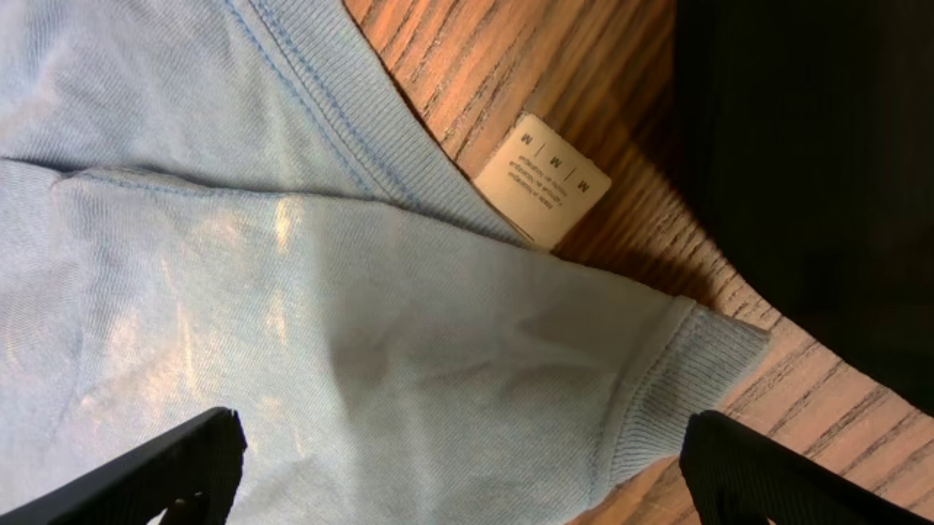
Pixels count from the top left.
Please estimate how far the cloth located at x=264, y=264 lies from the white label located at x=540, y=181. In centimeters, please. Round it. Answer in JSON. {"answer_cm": 8}
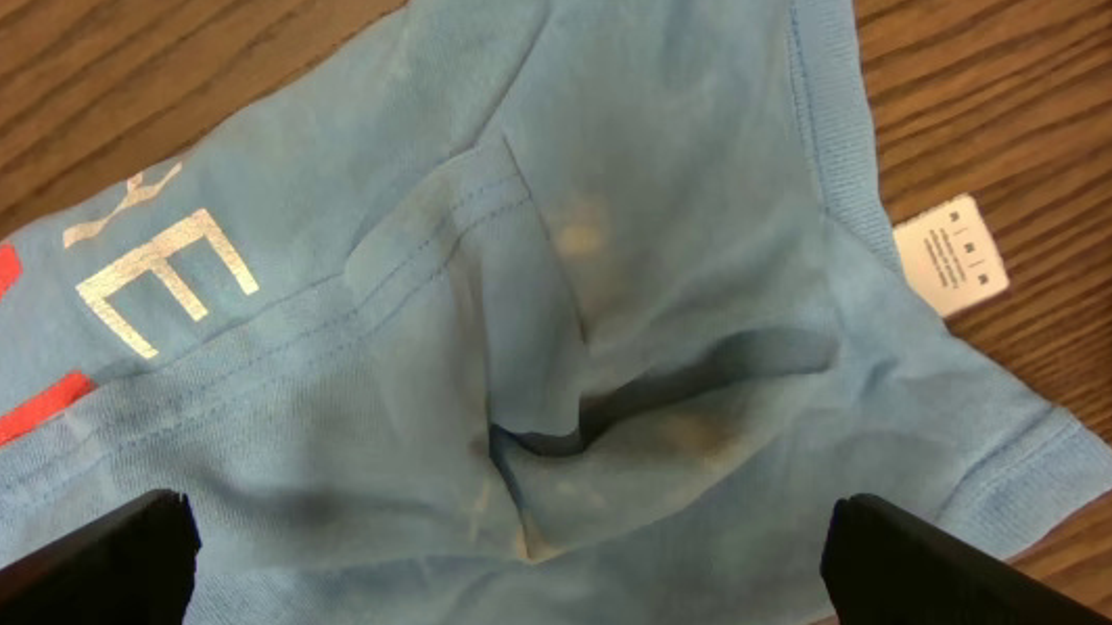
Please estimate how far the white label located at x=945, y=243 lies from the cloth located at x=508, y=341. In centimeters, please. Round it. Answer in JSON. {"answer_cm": 11}
